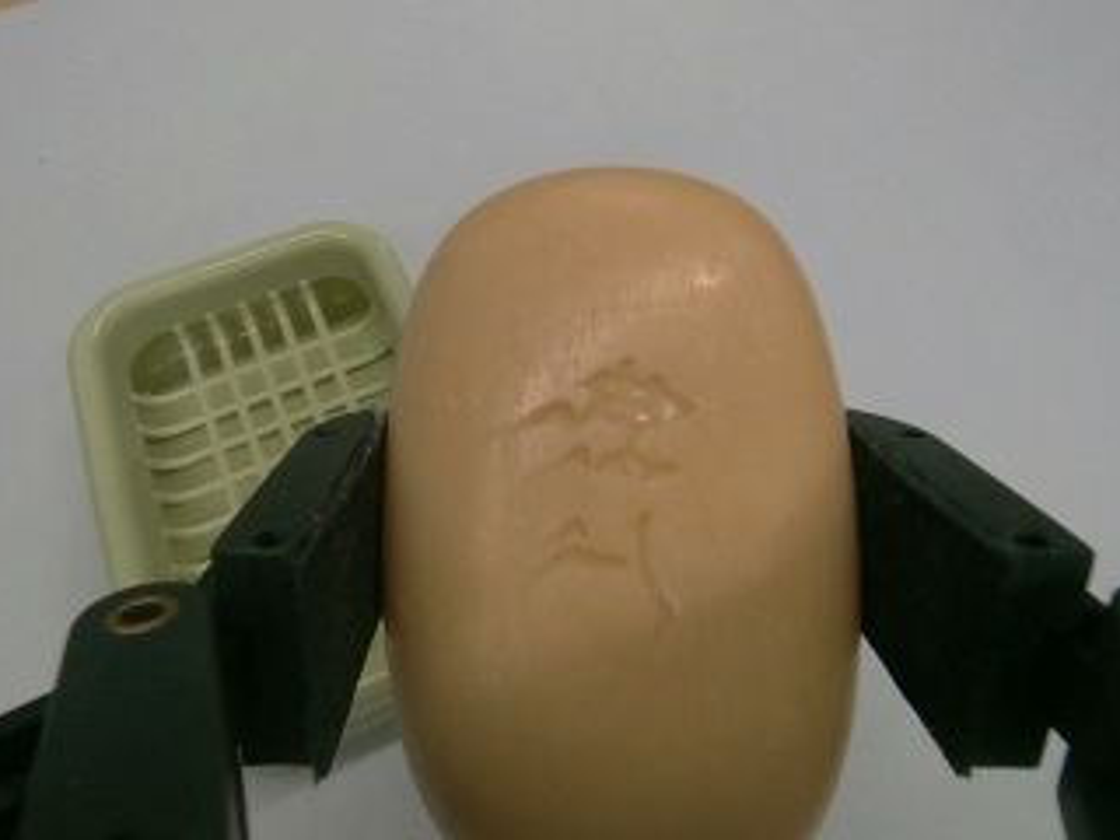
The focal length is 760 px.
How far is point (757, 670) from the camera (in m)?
0.075
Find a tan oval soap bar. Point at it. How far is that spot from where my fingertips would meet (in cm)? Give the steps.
Where the fingertips would meet: pixel (593, 470), depth: about 11.4 cm
Tan oval soap bar: pixel (624, 540), depth: about 7.6 cm
Ahead = object depth - fingertip depth = 7.6 - 11.4 = -3.8 cm
Right of the fingertips: about 0.0 cm
Down from the fingertips: about 0.5 cm
Total distance = sqrt(ahead^2 + right^2 + down^2) = sqrt((-3.8)^2 + 0.0^2 + 0.5^2) = 3.8 cm
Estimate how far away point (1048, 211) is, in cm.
24.4
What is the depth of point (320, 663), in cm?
7.2
